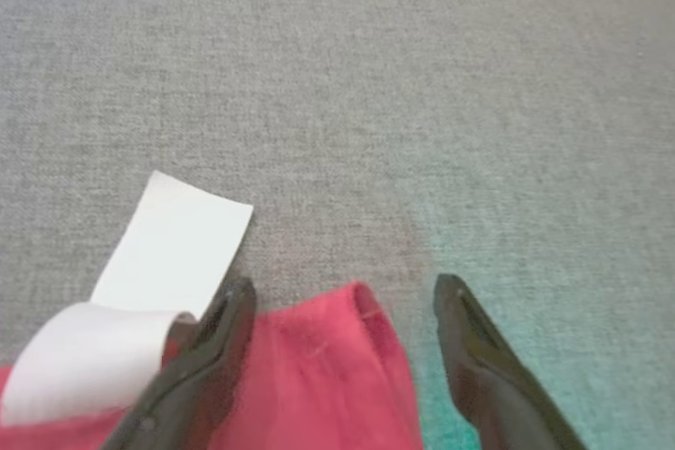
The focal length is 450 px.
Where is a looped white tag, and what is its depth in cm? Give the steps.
Location: (155, 272)
Edges: (47, 420), (214, 194)
Size in the image = sqrt((214 - 47)**2 + (420 - 194)**2) = 281 px
Real size ~ 5.9 cm
Distance = focal length * real size / size in the image = 450 * 5.9 / 281 = 9.4 cm
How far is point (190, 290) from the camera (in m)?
0.100
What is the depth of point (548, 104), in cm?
14.5
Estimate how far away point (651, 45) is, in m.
0.174
